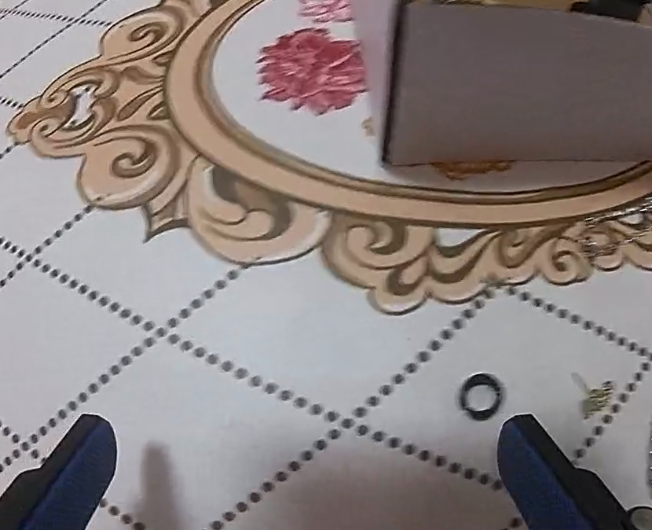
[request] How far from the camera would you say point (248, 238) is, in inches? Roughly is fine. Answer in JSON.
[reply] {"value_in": 6}
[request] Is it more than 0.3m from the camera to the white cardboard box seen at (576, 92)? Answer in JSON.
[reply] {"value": false}
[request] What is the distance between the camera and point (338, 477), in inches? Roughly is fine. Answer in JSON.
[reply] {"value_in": 5}
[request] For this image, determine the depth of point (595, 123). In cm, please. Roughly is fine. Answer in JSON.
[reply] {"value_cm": 14}
